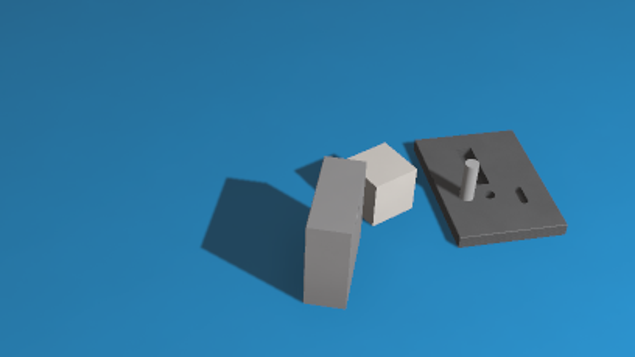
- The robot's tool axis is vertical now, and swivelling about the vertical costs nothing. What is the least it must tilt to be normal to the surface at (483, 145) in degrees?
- 0 degrees
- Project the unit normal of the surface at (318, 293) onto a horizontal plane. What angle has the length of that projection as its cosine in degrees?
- 0 degrees
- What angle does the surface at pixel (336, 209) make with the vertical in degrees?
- 90 degrees
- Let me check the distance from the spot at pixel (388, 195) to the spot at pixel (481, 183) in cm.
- 10.5 cm
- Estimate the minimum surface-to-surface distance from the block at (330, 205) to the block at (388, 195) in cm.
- 1.7 cm
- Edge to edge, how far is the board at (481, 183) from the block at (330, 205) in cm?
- 7.7 cm
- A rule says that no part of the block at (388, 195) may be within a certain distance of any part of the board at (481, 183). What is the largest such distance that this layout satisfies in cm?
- 2.4 cm
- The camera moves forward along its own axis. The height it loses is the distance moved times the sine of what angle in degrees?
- 39 degrees
